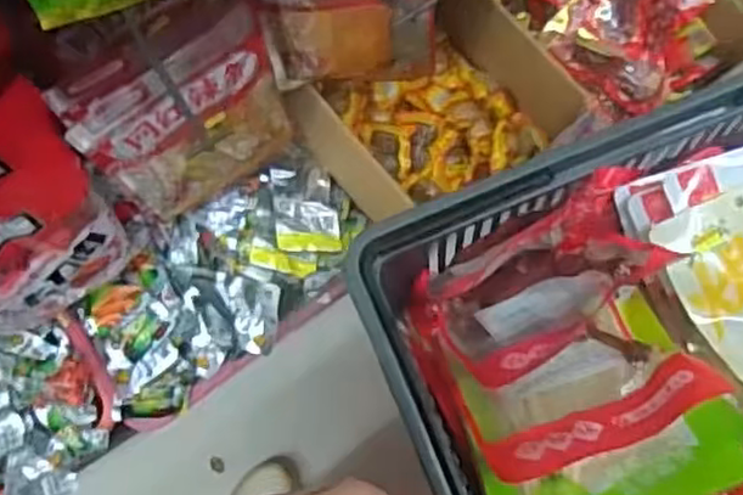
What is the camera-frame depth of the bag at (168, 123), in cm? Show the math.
Edges: (65, 138), (264, 38)
True size across the view ≈ 22.5 cm
Size in the image = √((264 - 65)² + (138 - 38)²) = 223 px
Focal length ≈ 810 px
Depth = focal length · true size / size in the image = 810 · 22.5 / 223 = 81.7 cm
